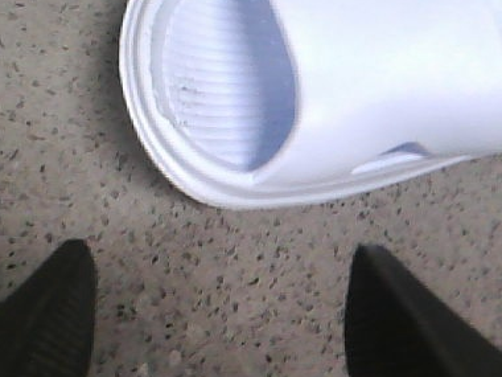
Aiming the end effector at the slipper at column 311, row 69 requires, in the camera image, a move up.
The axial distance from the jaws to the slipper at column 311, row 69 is 8.8 centimeters.
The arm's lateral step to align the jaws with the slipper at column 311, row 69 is 2.6 centimeters right.
